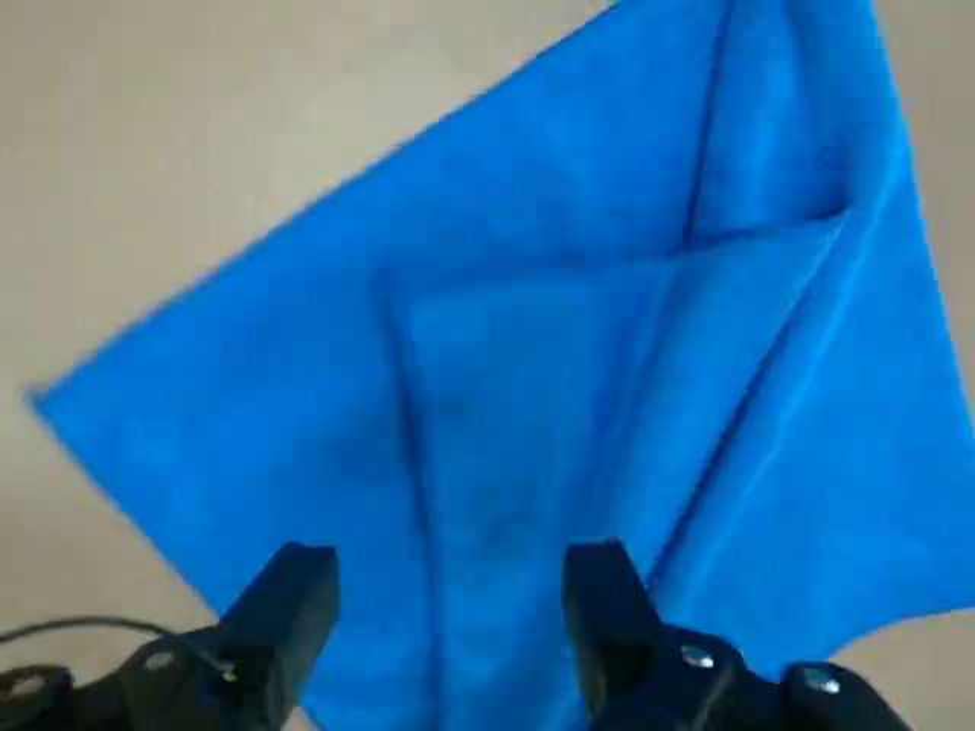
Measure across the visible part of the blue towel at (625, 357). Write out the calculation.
Actual span: about 38.2 cm
Endpoints: (108, 494), (933, 276)
Span in pixels = sqrt((933 - 108)^2 + (494 - 276)^2) = 853 px
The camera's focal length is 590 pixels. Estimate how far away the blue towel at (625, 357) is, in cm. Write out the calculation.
Depth = focal length * actual span / span in pixels = 590 * 38.2 / 853 = 26.4 cm
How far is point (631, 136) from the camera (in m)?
0.240
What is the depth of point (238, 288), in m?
0.237
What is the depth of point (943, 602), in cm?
32.2
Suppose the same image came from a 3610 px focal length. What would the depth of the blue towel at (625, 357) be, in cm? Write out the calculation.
Depth = focal length * actual span / span in pixels = 3610 * 38.2 / 853 = 161.7 cm
